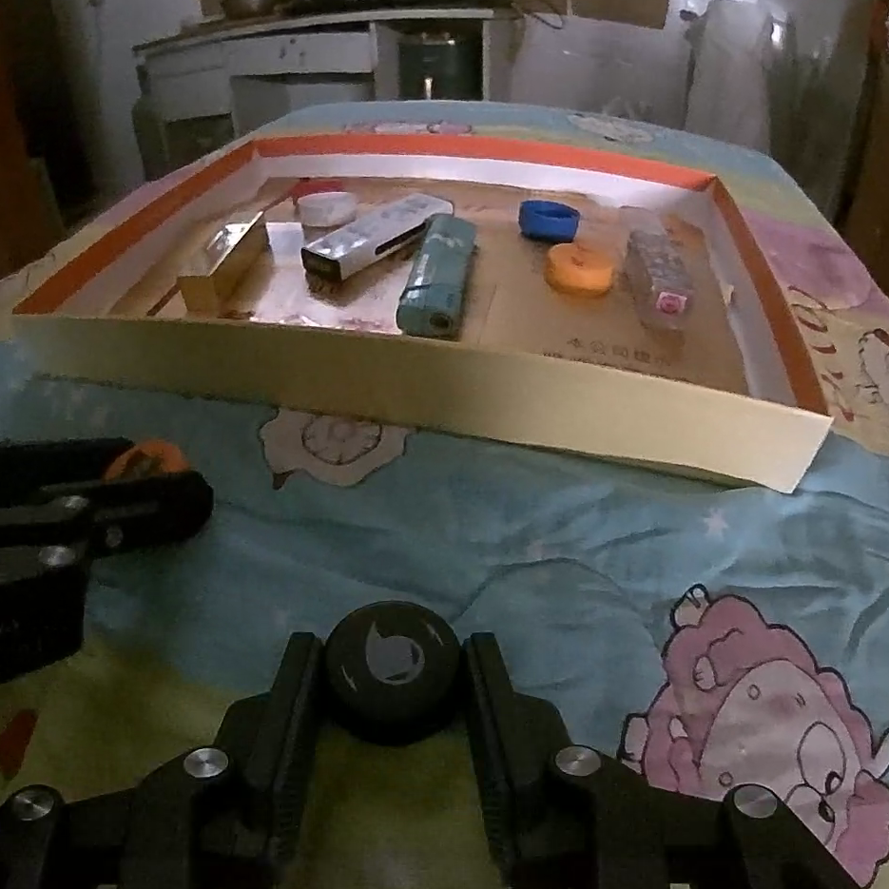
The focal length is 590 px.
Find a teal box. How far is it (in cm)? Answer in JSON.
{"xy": [432, 308], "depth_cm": 20.1}
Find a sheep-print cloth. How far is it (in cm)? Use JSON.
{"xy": [838, 647], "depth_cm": 11.9}
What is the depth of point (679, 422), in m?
0.146
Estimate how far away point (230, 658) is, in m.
0.131
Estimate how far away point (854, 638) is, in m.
0.119
